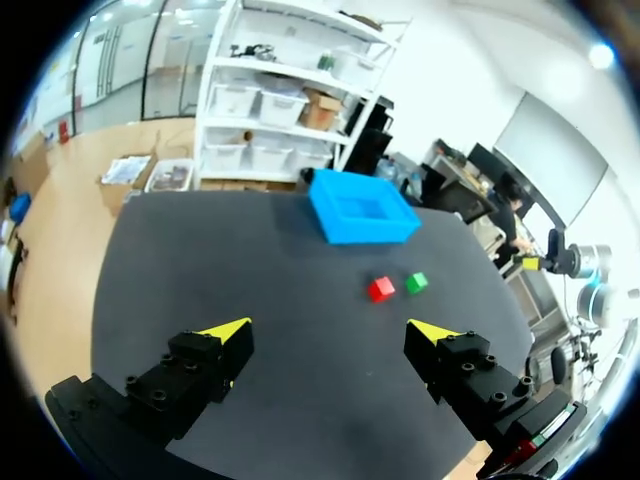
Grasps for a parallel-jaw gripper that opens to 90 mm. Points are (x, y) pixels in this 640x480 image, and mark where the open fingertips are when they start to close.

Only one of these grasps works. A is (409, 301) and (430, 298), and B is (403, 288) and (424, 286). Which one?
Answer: B

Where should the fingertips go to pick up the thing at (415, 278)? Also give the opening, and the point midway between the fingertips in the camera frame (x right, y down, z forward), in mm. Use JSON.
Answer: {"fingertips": [[406, 274], [421, 297]], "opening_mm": 60, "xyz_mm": [179, 86, 414]}

